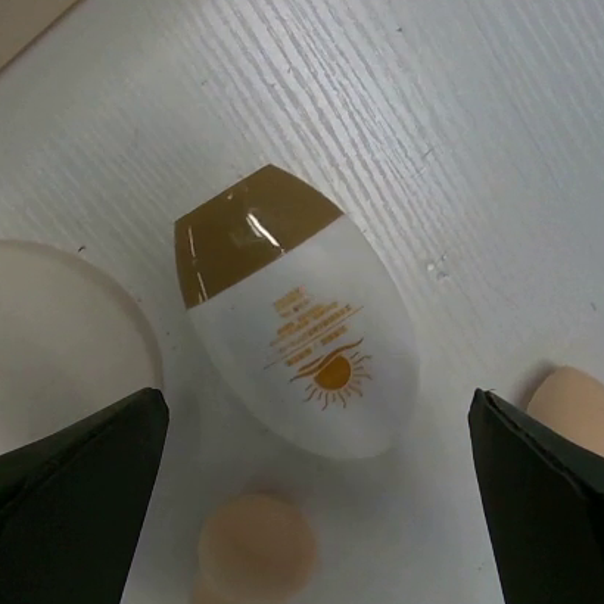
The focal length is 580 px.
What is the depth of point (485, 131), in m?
0.189
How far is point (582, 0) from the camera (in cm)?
18.3
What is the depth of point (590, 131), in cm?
19.3
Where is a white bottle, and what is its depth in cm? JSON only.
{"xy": [299, 315], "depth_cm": 17.1}
